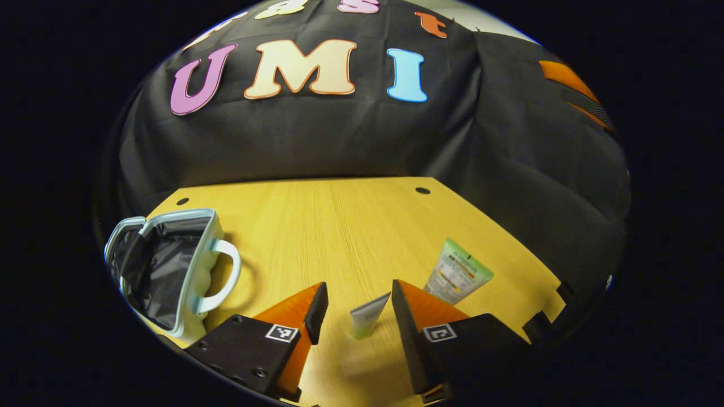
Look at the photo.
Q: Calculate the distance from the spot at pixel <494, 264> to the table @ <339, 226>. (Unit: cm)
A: Around 35.8cm, point to point.
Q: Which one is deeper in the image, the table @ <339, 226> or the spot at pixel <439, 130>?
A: It would be the spot at pixel <439, 130>.
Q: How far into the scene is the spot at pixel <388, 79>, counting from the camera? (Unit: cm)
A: It's about 47.5cm away.
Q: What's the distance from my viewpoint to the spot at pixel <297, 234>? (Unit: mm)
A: 355mm.
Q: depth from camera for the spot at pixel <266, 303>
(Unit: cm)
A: Close to 20.1cm.
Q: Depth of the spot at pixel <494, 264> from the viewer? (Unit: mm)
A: It's 290mm away.
